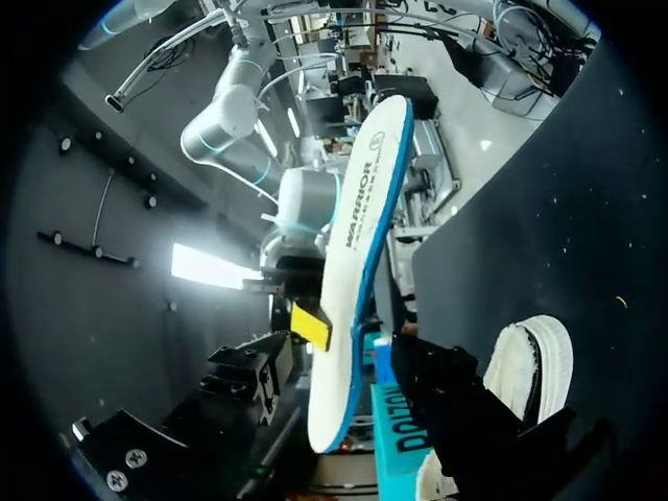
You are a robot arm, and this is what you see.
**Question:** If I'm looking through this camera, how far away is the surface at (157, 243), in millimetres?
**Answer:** approx. 1842 mm

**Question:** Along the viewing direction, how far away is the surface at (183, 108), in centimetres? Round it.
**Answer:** approx. 179 cm

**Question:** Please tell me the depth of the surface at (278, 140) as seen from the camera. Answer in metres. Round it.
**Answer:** approx. 4.48 m

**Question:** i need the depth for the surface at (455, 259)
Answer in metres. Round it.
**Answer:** approx. 0.35 m

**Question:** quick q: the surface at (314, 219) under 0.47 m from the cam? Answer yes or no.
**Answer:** yes

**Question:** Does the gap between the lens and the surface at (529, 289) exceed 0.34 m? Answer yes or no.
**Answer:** no

